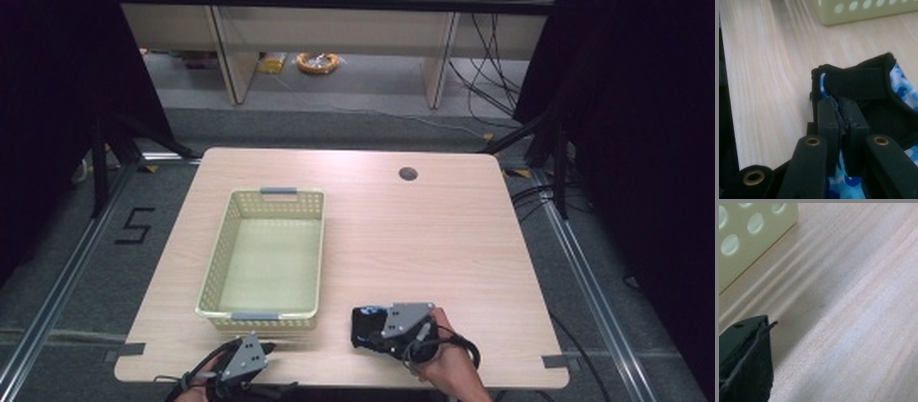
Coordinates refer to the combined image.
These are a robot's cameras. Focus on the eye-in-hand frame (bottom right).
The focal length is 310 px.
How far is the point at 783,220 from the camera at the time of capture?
157 millimetres

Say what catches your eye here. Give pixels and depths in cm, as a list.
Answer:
- empty pale yellow perforated basket [721,219]: 12.3 cm

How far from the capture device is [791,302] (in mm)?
144

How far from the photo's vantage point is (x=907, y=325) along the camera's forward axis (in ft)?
0.44

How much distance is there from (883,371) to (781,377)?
42 mm

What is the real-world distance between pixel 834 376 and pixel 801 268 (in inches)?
2.23

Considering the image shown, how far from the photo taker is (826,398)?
121 mm

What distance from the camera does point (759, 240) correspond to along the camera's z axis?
0.15 m

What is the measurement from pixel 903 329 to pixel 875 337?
1.3 centimetres

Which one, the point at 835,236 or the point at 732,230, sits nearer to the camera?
the point at 732,230

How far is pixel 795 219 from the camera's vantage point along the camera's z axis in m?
0.17

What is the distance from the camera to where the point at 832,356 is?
0.425 ft

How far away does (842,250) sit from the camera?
0.16 metres

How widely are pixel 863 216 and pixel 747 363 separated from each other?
117mm

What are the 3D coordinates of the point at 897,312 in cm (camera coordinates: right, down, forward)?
(3.6, 0.5, 13.7)

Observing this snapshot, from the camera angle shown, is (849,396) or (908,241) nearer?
(849,396)

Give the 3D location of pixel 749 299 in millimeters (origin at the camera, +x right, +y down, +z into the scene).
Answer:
(-31, -1, 147)

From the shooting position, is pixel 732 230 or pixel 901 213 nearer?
pixel 732 230
